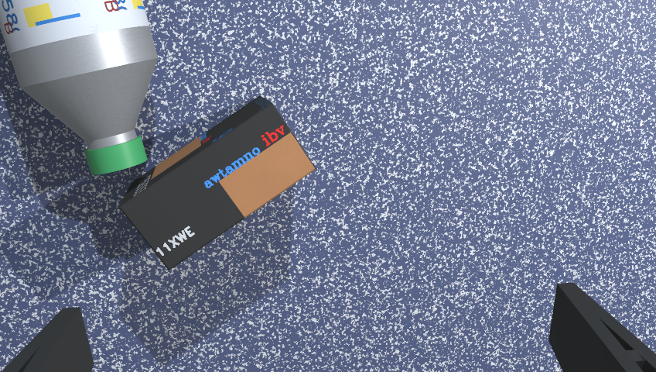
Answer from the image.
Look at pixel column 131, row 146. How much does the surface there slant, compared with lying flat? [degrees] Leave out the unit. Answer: 43
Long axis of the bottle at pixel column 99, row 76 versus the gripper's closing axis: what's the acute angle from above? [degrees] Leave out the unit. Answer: 80
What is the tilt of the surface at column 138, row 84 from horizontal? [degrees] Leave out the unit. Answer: 63
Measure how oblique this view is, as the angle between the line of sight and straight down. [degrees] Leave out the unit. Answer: 16
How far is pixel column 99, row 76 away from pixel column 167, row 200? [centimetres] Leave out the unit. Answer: 7
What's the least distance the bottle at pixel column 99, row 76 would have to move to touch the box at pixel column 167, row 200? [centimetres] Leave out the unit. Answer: 1
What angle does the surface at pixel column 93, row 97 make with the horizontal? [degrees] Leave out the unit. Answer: 34
